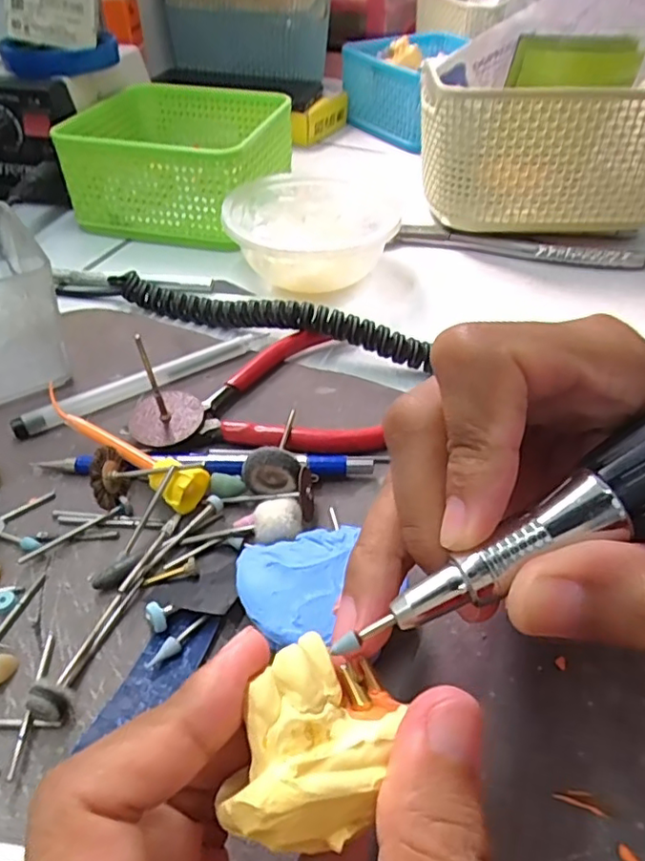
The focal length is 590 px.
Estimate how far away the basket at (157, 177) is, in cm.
42.4
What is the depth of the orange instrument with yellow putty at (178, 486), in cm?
24.5
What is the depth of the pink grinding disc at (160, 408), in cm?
24.9
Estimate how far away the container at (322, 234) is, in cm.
36.7
